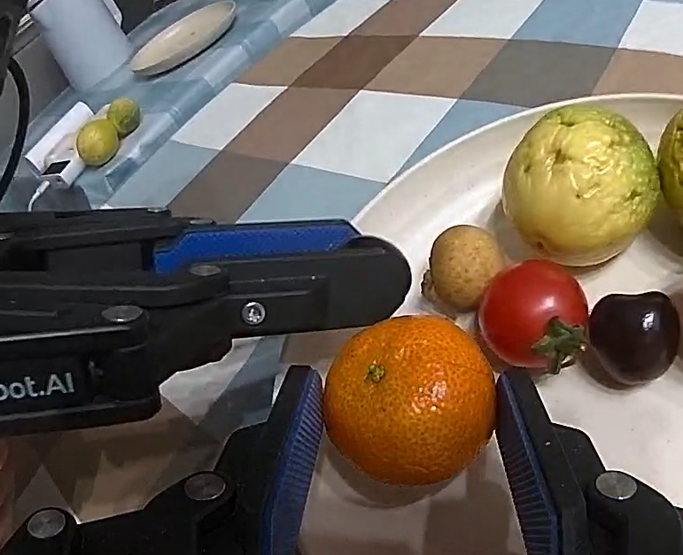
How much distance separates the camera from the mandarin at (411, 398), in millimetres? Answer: 122 mm
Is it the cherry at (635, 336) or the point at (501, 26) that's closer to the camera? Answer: the cherry at (635, 336)
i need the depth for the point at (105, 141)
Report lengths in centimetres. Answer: 72.4 cm
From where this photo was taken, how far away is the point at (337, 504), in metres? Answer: 0.170 m
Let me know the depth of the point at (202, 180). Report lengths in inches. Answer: 14.9 in
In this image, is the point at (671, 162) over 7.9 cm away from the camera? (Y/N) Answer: Y
